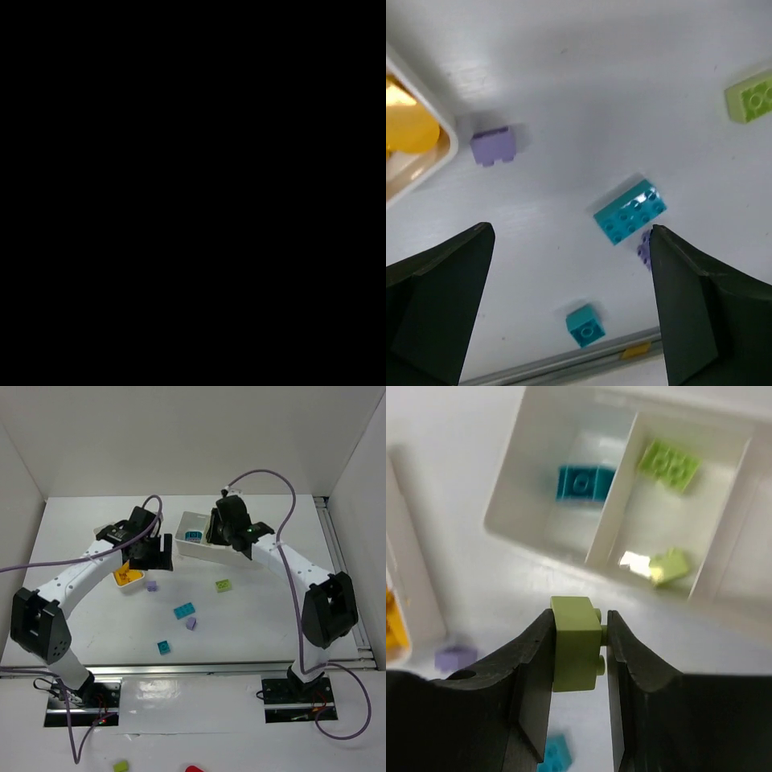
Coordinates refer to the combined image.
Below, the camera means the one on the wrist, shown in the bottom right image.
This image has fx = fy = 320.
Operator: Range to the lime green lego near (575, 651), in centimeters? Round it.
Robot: 13 centimeters.
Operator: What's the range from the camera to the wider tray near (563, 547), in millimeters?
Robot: 334 millimeters.
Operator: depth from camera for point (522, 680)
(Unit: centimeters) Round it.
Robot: 8 centimeters.
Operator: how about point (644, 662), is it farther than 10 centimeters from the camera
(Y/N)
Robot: N.
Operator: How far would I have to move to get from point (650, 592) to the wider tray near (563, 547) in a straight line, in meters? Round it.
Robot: 0.13 meters.
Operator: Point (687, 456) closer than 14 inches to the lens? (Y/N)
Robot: Y.
